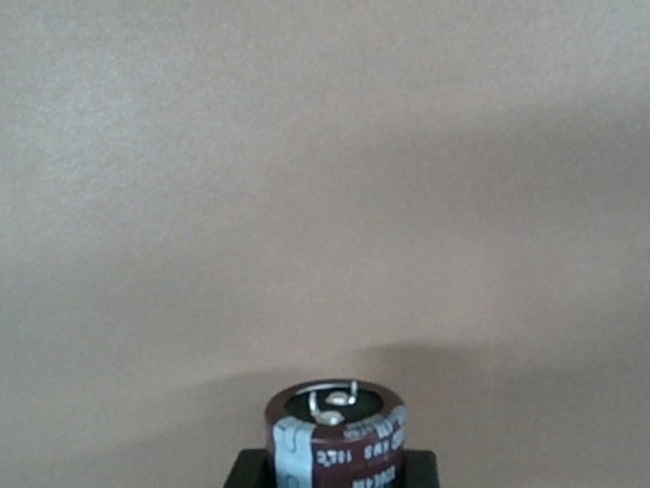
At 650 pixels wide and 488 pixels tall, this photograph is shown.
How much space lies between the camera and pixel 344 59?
0.184 metres

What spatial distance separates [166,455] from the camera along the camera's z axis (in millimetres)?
206

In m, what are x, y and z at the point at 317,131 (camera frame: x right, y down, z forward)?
(-0.002, -0.031, 0.188)

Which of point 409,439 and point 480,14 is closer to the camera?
point 480,14

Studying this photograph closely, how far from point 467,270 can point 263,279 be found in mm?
58

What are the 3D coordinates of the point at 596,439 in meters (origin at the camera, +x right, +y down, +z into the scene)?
(0.081, 0.058, 0.197)

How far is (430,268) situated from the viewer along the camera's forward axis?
0.192m

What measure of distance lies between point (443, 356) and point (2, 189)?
13.2 centimetres

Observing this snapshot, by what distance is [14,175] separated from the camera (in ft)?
0.641

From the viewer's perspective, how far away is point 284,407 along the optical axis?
5.77 inches

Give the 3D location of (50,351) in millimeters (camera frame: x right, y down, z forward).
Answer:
(-79, 31, 203)

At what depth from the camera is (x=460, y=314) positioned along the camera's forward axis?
0.193 m

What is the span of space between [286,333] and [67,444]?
0.244 ft

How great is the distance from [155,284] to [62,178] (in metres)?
0.039

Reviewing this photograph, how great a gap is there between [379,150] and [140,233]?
0.071 metres

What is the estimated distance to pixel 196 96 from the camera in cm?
18.8

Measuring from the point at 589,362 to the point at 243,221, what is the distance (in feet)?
0.352

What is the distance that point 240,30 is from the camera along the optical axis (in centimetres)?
18.5

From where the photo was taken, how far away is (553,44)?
18.0cm
